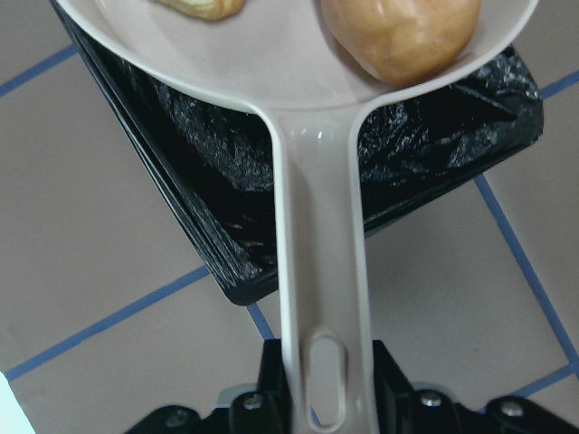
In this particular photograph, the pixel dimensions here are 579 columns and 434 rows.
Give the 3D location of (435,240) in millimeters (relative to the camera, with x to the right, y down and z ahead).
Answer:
(129, 20, 378)

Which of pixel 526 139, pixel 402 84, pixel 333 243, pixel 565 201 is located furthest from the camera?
pixel 565 201

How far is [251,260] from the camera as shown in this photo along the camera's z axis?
284 millimetres

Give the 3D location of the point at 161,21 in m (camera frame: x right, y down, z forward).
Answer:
(-0.065, -0.098, 0.209)

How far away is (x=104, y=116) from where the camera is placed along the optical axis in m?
0.380

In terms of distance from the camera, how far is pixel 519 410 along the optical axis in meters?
0.102

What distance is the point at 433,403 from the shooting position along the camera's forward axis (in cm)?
10.7

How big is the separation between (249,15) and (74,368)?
0.346 metres

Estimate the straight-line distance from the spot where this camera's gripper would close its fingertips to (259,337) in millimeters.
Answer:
233

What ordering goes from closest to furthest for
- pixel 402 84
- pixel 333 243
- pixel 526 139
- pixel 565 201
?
1. pixel 333 243
2. pixel 402 84
3. pixel 526 139
4. pixel 565 201

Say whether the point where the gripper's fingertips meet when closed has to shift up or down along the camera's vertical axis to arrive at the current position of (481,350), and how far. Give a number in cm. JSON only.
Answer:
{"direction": "down", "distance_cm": 6.2}

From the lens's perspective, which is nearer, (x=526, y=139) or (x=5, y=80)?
(x=526, y=139)

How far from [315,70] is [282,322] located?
139 mm

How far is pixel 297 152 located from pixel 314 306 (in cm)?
5.8

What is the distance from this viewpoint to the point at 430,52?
20.0 centimetres

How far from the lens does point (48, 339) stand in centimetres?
38.7

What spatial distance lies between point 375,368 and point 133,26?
0.613 feet

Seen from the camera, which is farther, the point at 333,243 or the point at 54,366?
the point at 54,366

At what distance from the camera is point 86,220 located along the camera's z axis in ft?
1.259

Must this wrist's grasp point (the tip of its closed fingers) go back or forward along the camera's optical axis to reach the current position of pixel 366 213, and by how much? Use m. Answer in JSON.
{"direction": "forward", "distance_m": 0.119}

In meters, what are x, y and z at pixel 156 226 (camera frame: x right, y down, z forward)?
(-0.124, 0.007, 0.383)

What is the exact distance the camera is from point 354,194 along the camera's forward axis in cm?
15.2

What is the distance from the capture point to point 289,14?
223mm

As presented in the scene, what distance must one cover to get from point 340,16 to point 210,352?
0.300 meters

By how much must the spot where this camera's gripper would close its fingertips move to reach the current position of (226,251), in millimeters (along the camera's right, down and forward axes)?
(-56, -35, 121)

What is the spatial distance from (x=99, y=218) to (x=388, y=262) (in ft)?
0.875

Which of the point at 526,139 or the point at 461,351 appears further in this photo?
the point at 461,351
